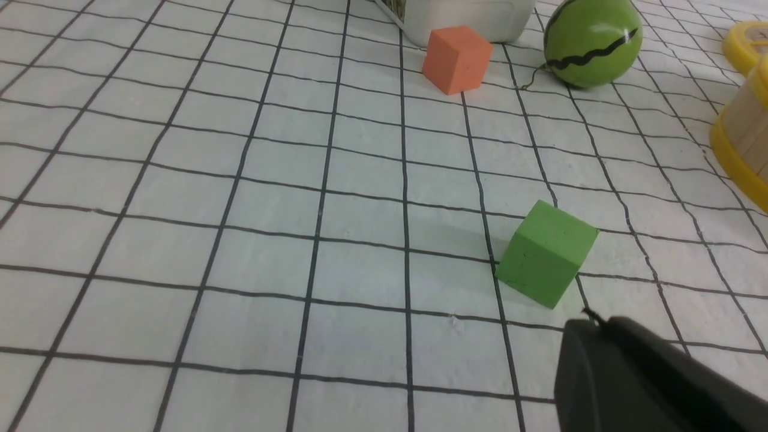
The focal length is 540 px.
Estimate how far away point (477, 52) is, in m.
0.397
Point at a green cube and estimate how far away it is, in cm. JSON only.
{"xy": [553, 239], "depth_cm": 26.3}
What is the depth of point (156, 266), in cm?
24.7
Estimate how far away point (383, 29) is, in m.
0.465
